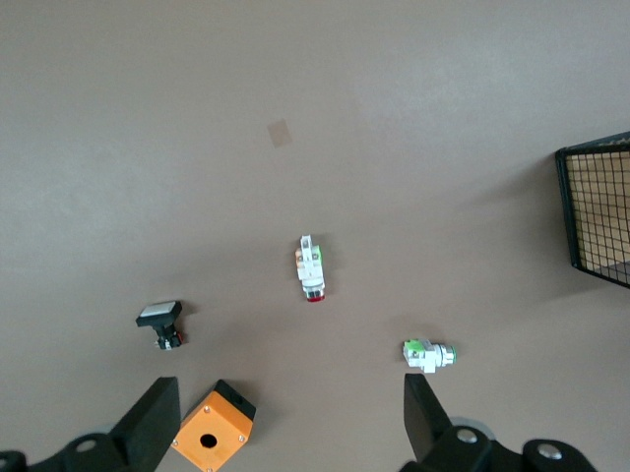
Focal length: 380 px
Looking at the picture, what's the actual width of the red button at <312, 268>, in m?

0.033 m

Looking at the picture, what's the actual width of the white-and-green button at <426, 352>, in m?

0.040 m

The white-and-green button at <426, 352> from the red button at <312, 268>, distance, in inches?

7.3 in

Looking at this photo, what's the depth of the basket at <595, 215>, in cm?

44.8 cm

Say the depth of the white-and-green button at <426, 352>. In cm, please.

49.0 cm

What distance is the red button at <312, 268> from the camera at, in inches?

18.5 in

